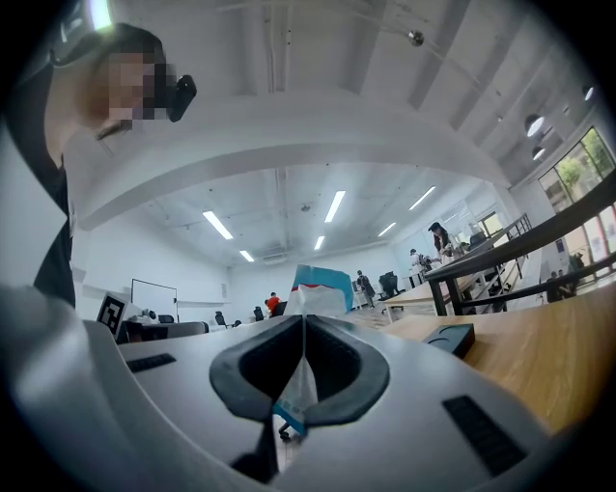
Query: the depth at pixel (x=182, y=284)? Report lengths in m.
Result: 3.57 meters
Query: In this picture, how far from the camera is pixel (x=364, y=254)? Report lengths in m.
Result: 6.90 meters
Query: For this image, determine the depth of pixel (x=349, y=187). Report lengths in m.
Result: 4.19 meters
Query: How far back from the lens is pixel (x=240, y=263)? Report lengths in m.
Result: 6.70 meters
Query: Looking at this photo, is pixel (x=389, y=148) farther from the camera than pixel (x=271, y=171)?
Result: no
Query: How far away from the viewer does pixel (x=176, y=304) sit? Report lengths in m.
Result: 2.55 meters
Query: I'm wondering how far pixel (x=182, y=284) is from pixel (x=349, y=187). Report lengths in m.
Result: 5.88 meters
